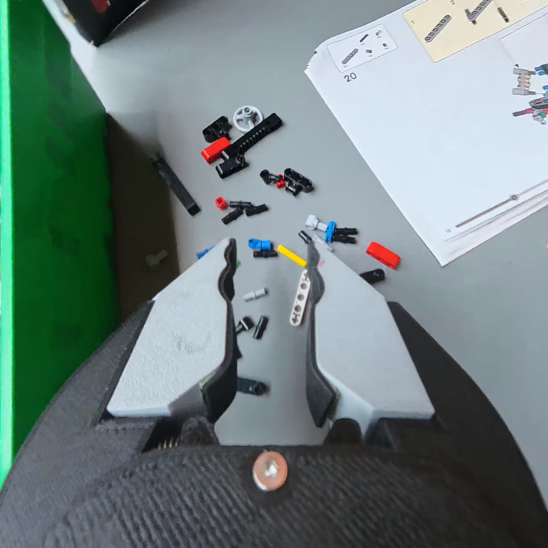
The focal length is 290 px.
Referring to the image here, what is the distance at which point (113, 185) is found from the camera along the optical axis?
21.8cm

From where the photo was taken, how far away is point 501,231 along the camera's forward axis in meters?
0.212

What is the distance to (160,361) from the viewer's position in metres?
0.074

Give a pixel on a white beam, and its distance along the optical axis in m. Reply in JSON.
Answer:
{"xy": [300, 296], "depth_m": 0.202}

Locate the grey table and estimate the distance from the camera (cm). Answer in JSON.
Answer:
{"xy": [487, 353], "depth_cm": 19.7}

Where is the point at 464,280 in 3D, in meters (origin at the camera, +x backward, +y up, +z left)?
(-0.206, -0.005, -0.135)

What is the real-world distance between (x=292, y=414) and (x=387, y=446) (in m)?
0.144

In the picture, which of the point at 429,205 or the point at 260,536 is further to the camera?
the point at 429,205

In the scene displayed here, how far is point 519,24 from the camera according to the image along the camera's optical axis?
23.6 centimetres

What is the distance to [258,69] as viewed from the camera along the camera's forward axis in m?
0.236

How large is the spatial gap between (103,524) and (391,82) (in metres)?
0.297

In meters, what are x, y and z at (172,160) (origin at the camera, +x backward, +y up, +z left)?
(-0.222, 0.088, 0.079)

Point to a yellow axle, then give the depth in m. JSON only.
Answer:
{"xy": [291, 255], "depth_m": 0.204}

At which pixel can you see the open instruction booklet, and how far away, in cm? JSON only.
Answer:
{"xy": [469, 134], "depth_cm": 22.3}

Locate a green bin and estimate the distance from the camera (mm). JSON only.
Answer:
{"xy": [41, 186], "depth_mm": 129}

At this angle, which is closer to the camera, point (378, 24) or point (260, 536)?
point (260, 536)

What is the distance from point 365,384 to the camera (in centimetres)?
6.9

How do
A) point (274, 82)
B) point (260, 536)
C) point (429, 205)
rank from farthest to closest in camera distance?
point (274, 82) > point (429, 205) > point (260, 536)

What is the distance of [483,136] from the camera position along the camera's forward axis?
0.223 m

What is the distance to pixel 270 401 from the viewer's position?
0.628 ft

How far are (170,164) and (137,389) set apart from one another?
0.644ft

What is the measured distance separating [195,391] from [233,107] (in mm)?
230
